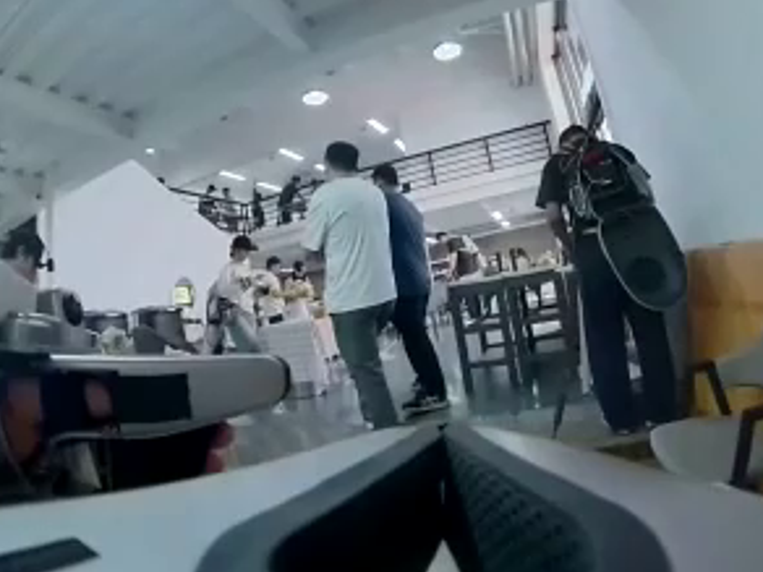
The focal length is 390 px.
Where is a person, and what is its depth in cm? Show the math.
Pixel: (354, 259)
Edges: (324, 288), (394, 281)
Span in pixels = sqrt((394 - 324)**2 + (288 - 281)**2) = 70 px
Real span ~ 34.9 cm
Distance = focal length * real span / span in pixels = 390 * 34.9 / 70 = 194.4 cm
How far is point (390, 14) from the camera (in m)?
2.258
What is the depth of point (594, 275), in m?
1.701
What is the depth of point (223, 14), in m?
2.080
